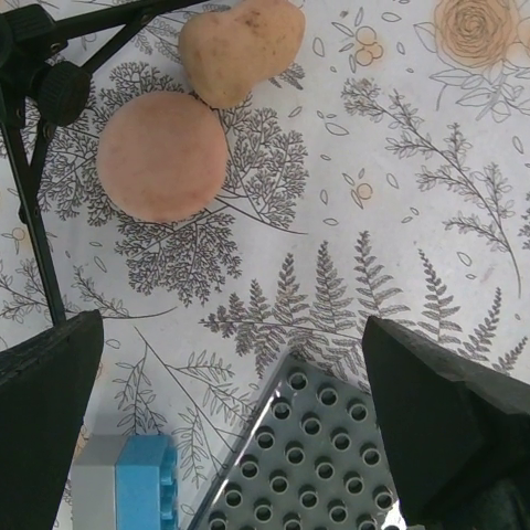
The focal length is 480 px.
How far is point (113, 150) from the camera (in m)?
0.21
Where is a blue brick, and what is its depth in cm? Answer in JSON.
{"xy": [135, 486], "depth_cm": 20.4}
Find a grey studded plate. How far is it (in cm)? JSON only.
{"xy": [329, 453], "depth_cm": 22.5}
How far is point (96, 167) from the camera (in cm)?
21.7
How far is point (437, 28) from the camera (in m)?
0.22
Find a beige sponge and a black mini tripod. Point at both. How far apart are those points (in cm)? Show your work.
Beige sponge: pixel (241, 46), depth ≈ 18.7 cm
Black mini tripod: pixel (9, 66), depth ≈ 15.3 cm
Offset in the image plane ≈ 7.9 cm
Depth offset = 18.7 - 15.3 = 3.4 cm
Distance = sqrt(offset in the image plane^2 + depth offset^2) = sqrt(7.9^2 + 3.4^2) = 8.6 cm
